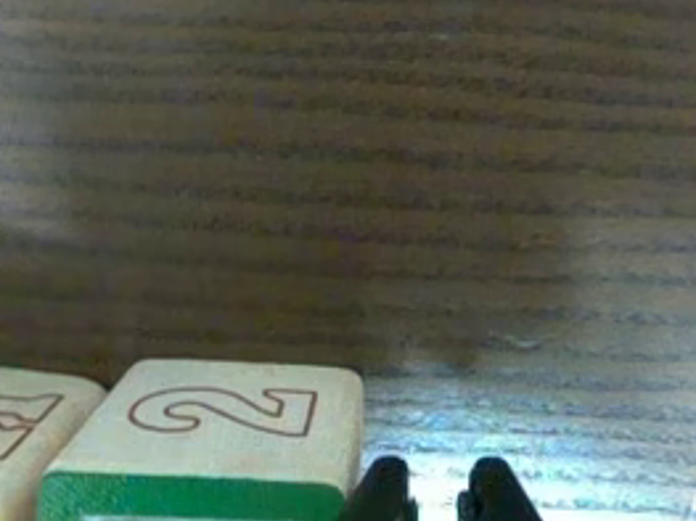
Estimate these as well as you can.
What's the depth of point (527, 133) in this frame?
Around 10.4 centimetres
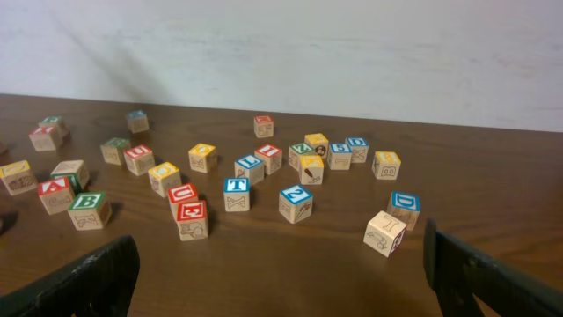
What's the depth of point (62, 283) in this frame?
Around 6.4 centimetres
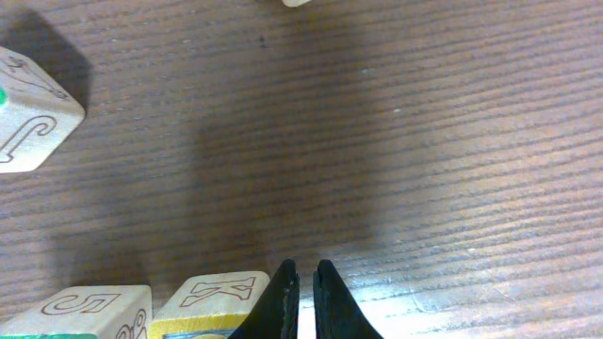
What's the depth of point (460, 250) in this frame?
Around 11.3 centimetres
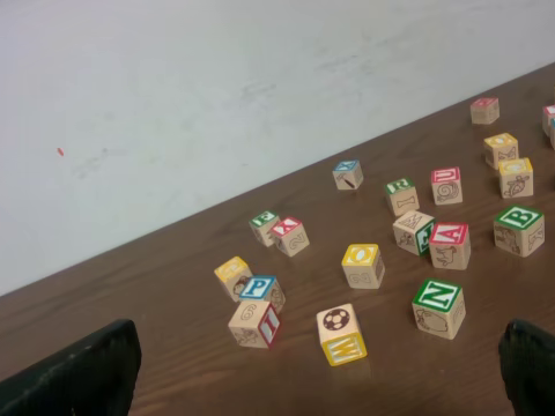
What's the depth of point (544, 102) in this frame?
Around 52.6 centimetres
